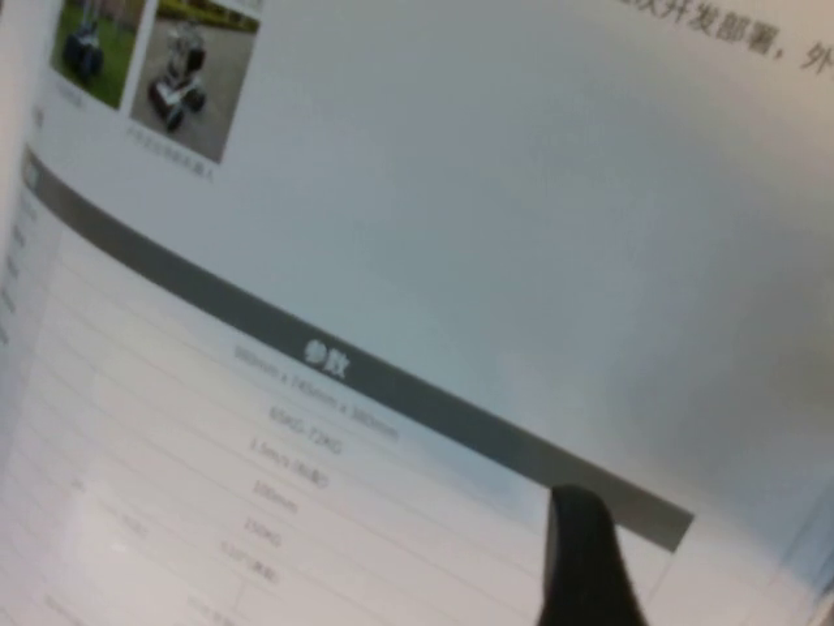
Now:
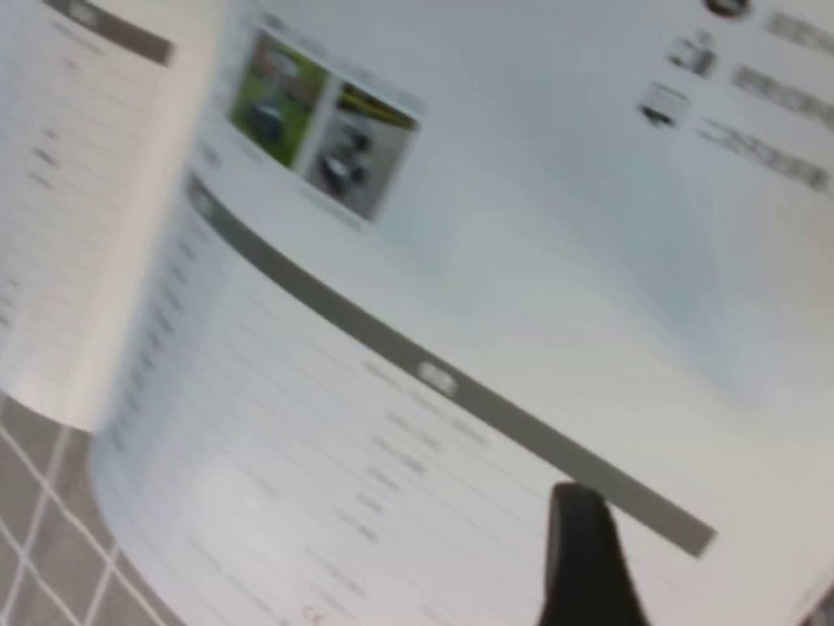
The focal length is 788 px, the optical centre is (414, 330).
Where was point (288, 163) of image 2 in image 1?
[114, 102]
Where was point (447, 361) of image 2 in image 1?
[337, 336]
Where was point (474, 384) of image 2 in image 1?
[373, 360]
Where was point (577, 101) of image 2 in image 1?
out of view
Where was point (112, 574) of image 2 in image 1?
out of view
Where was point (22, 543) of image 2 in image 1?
out of view
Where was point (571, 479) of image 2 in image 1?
[506, 468]
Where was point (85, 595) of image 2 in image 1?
out of view
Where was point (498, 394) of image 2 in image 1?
[405, 369]
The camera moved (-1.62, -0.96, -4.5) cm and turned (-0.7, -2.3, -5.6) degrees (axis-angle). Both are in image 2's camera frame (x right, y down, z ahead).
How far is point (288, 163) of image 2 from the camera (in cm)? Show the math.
Same point in image 1: (114, 102)
Lens distortion: small
Corrected for the turn = (114, 102) rotated by (0.7, 2.3, 5.6) degrees = (172, 68)
Shift in x = 172 − 288 = -116 px
Pixels from centre = 172 − 414 = -242 px
Depth = (focal length × move right − pixels from centre × move ahead) / shift = (788 × (-1.62) − (-242) × (-4.5)) / (-116) = (-1276.56 − 1089) / (-116) = -2365.56 / (-116) = 20.4 cm
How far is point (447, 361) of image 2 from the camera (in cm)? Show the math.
Same point in image 1: (337, 336)
Lens distortion: small
Corrected for the turn = (337, 336) rotated by (0.7, 2.3, 5.6) degrees = (369, 320)
Shift in x = 369 − 447 = -78 px
Pixels from centre = 369 − 414 = -45 px
Depth = (focal length × move right − pixels from centre × move ahead) / shift = (788 × (-1.62) − (-45) × (-4.5)) / (-78) = (-1276.56 − 202.5) / (-78) = -1479.06 / (-78) = 19.0 cm
